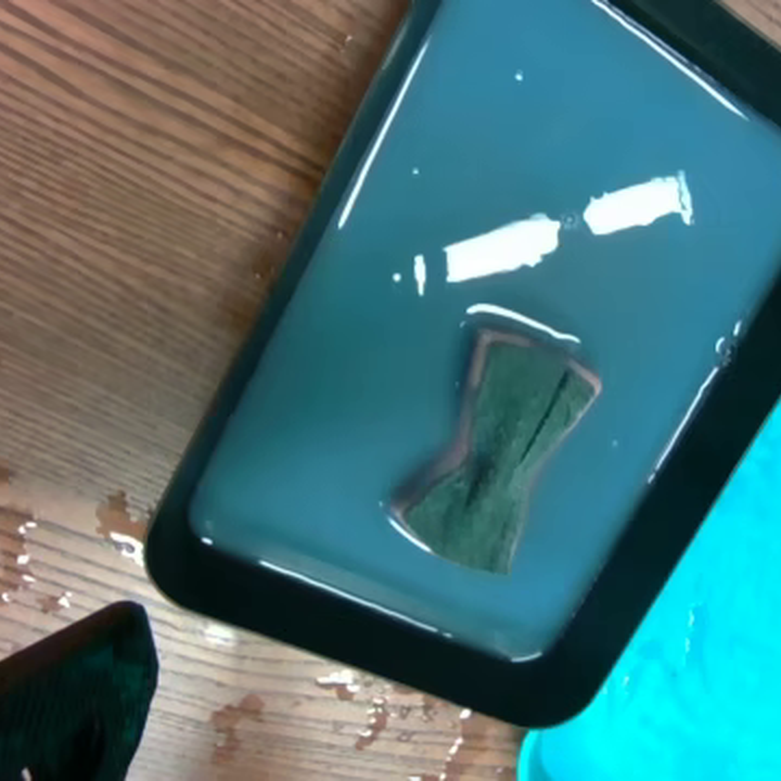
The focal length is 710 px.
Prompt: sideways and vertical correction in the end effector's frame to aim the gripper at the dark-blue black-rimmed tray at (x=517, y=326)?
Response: 0.8 centimetres to the right, 2.7 centimetres down

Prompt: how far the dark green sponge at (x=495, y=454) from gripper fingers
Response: 17.6 centimetres

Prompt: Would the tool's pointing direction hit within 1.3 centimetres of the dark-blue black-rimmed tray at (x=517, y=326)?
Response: Nope

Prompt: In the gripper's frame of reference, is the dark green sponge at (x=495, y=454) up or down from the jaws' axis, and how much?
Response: 6.8 centimetres down

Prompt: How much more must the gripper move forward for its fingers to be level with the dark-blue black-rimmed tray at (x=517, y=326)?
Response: 19.2 centimetres

